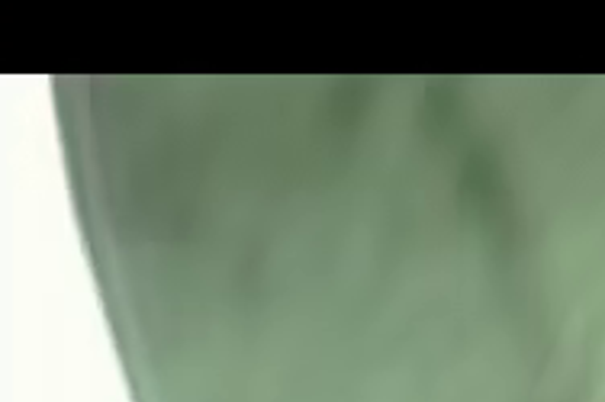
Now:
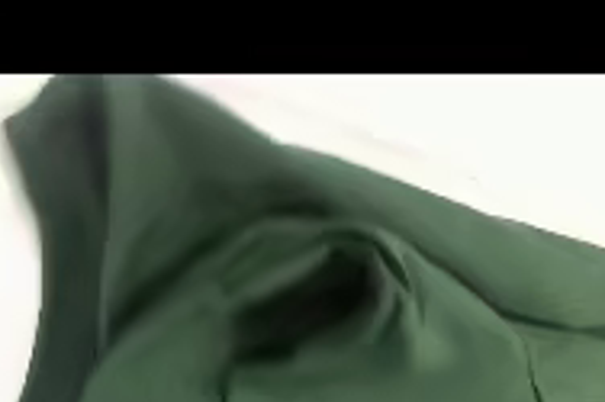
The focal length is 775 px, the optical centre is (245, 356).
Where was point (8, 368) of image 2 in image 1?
out of view
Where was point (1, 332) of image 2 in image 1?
out of view
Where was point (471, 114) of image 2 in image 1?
out of view
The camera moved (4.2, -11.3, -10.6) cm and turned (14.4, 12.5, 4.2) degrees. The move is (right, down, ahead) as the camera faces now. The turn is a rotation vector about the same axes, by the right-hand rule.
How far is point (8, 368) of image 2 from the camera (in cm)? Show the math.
In image 1: out of view, so can't triangulate
Depth ≈ 25.9 cm
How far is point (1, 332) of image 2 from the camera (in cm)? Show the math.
In image 1: out of view, so can't triangulate
Depth ≈ 25.4 cm
